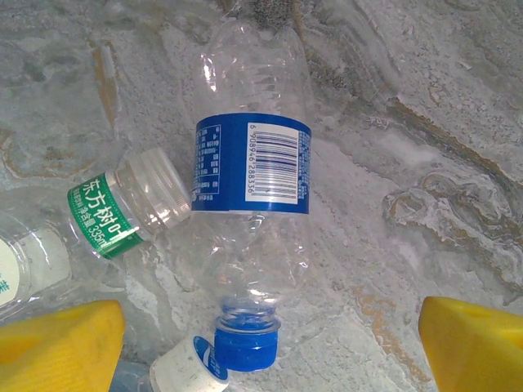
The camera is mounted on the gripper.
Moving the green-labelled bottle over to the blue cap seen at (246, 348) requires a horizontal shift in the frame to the right.
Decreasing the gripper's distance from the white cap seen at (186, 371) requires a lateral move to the left.
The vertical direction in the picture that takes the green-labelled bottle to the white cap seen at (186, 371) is down.
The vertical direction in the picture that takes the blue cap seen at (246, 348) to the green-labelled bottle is up.
